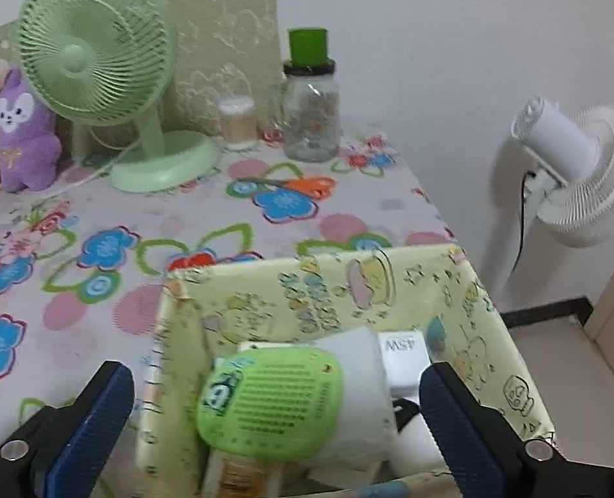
1. which of the white fan at pixel (584, 172) and the green perforated oval case at pixel (272, 399) does the camera see from farther away
the white fan
2. the white roll at pixel (360, 373) or the pale yellow patterned storage box at pixel (318, 295) nearer to camera
the white roll
3. Tell which is farther away: the spot at pixel (243, 273) or the orange-labelled packet at pixel (240, 476).
the spot at pixel (243, 273)
4. how far apart the spot at pixel (360, 443) and the pale yellow patterned storage box at pixel (318, 295)
Report lengths in m.
roughly 0.104 metres
5. Measure the white roll at pixel (360, 373) to the green perforated oval case at pixel (272, 399), straight line. Report lengths in m.
roughly 0.051 metres
6. how far the small white carton at pixel (402, 353) from the orange-labelled packet at pixel (240, 476)
Report lengths in m.
roughly 0.137 metres
7. Tell me the distance from the camera to the small white carton at pixel (402, 353). Report lengths in m.
roughly 0.268 metres
